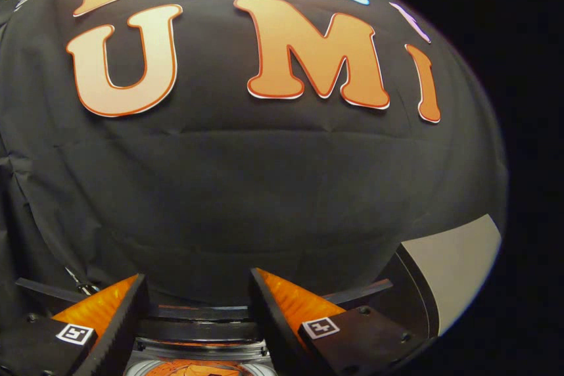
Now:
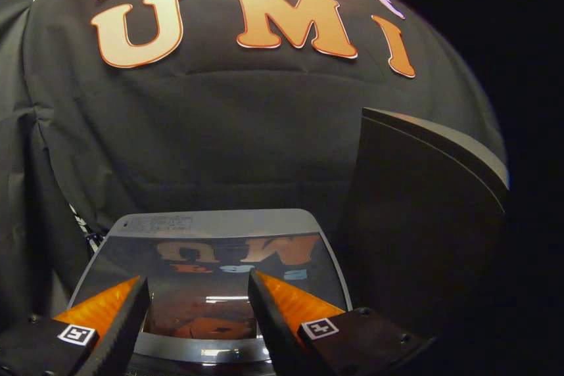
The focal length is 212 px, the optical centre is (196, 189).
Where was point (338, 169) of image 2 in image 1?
[345, 236]
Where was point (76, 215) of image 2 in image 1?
[65, 266]
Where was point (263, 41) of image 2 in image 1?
[282, 88]
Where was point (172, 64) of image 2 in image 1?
[163, 116]
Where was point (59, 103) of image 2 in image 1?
[37, 151]
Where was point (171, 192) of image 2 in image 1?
[163, 256]
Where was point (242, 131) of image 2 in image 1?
[245, 203]
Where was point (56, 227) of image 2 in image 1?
[47, 278]
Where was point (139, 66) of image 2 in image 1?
[123, 116]
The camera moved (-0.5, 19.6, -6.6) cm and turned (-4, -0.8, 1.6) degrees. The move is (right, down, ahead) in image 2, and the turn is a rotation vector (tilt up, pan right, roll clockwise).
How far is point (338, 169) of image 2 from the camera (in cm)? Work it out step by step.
Match in image 1: (345, 236)
Lens distortion: too large to triangulate
Estimated depth ≈ 59.4 cm
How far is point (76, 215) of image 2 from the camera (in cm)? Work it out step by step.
Match in image 1: (65, 266)
Lens distortion: too large to triangulate
Estimated depth ≈ 76.0 cm
